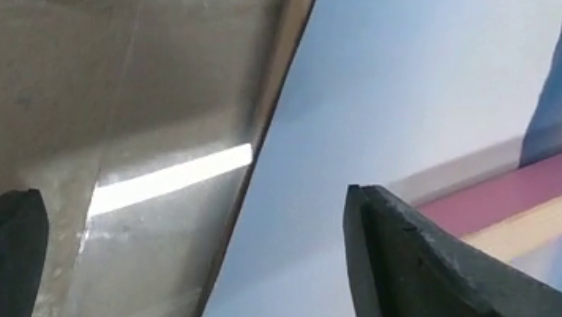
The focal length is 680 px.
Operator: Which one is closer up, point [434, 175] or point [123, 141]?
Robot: Point [123, 141].
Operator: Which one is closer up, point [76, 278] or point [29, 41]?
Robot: Point [29, 41].
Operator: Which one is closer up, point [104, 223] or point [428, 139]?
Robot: Point [104, 223].
